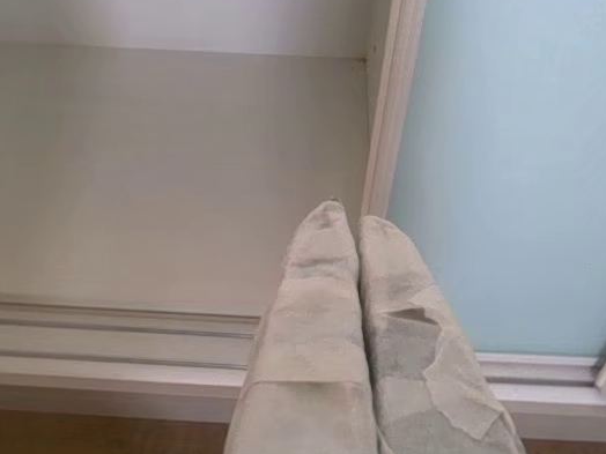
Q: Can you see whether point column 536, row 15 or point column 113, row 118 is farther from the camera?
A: The more distant is point column 113, row 118.
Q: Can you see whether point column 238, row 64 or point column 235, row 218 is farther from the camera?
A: The more distant is point column 238, row 64.
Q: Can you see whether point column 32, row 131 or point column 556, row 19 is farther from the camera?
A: The more distant is point column 32, row 131.
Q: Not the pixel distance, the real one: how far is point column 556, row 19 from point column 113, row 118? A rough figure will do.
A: Just about 28 in.
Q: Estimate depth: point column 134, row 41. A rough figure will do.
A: Around 46 in.
